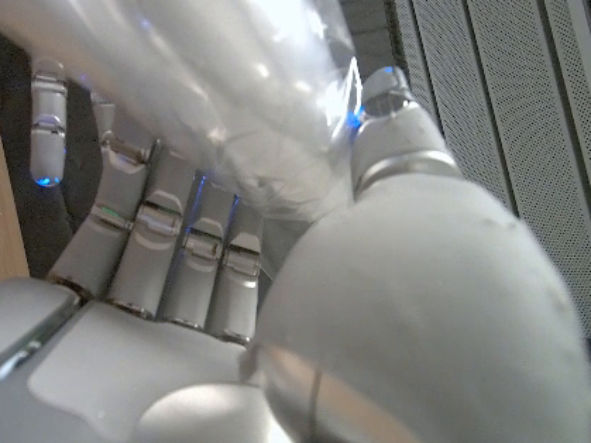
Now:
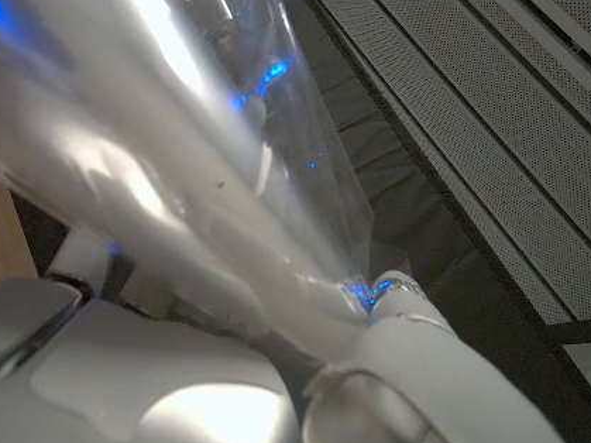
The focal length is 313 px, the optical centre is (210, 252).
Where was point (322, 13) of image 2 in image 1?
out of view
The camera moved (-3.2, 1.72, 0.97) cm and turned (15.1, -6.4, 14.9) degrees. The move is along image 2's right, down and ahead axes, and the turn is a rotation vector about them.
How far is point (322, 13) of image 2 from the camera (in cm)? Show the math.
Match in image 1: out of view, so can't triangulate
Depth by eye ≈ 82.1 cm
